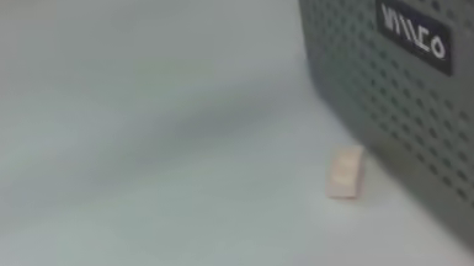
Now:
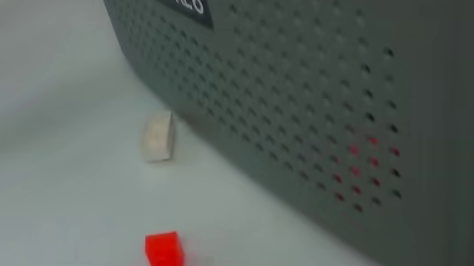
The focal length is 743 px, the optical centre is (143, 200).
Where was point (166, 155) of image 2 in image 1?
[353, 193]
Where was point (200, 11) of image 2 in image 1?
[438, 55]
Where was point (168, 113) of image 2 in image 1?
[359, 148]
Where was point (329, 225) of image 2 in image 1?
out of view
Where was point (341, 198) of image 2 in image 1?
out of view
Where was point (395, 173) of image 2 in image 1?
out of view
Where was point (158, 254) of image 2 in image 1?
out of view
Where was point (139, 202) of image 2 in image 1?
[320, 239]
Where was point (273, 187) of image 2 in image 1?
out of view
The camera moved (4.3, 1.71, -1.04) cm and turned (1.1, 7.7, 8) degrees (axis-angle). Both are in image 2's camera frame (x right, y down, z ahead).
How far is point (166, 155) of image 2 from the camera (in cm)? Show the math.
Same point in image 1: (353, 193)
Lens distortion: small
With the camera's turn undone = (353, 193) rotated by (-1.1, -7.7, -8) degrees = (247, 186)
Shift in x = 247 - 166 = 81 px
Pixels from centre = 247 - 143 = 104 px
Depth = (focal length * move right - pixels from centre * move ahead) / shift = (743 * 4.3 - 104 * (-1.04)) / 81 = (3194.9 - (-108.16)) / 81 = 3303.06 / 81 = 40.8 cm
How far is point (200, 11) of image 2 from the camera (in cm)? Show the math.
Same point in image 1: (438, 55)
Lens distortion: small
With the camera's turn undone = (438, 55) rotated by (-1.1, -7.7, -8) degrees = (306, 44)
Shift in x = 306 - 200 = 106 px
Pixels from centre = 306 - 143 = 163 px
Depth = (focal length * move right - pixels from centre * move ahead) / shift = (743 * 4.3 - 163 * (-1.04)) / 106 = (3194.9 - (-169.52)) / 106 = 3364.42 / 106 = 31.7 cm
